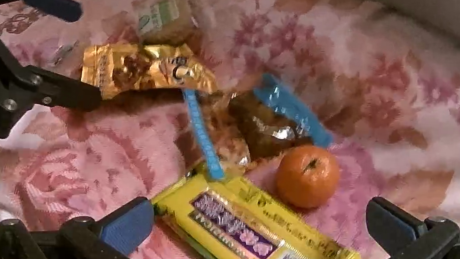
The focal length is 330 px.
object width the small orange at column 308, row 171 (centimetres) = 3.5
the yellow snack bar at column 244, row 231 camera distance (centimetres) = 16.1
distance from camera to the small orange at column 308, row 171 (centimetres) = 18.0
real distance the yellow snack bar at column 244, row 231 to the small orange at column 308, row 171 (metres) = 0.048
